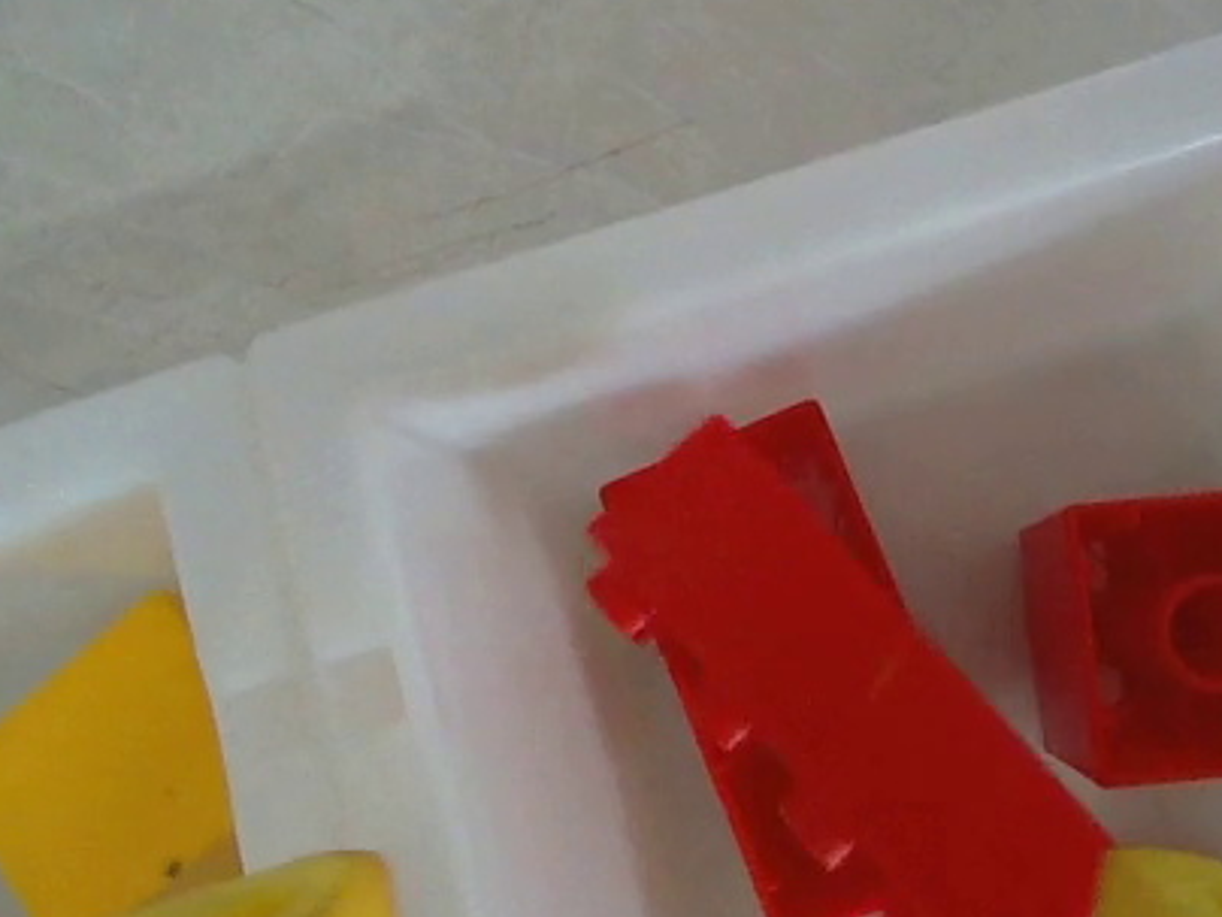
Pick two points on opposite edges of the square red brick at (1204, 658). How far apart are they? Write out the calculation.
Actual size ~ 3.2 cm
Endpoints: (1189, 496), (1216, 776)
Size in pixels = sqrt((1216 - 1189)**2 + (776 - 496)**2) = 281 px
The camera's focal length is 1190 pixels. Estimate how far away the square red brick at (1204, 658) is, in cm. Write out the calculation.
Distance = focal length * actual size / size in pixels = 1190 * 3.2 / 281 = 13.6 cm
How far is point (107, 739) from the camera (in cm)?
15.5
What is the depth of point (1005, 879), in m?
0.117
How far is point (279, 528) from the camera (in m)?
0.114
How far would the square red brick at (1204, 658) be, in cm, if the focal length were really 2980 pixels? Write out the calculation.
Distance = focal length * actual size / size in pixels = 2980 * 3.2 / 281 = 33.9 cm
